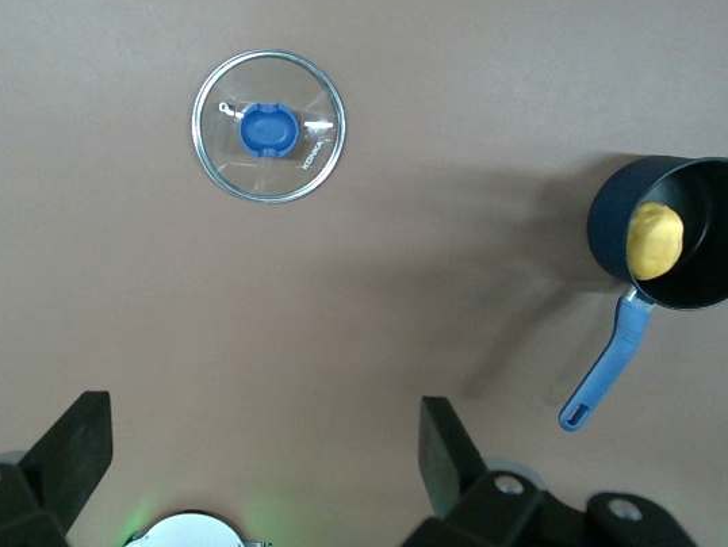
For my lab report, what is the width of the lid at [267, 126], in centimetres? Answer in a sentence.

Measured across, the lid at [267, 126] comes to 17.3 centimetres.

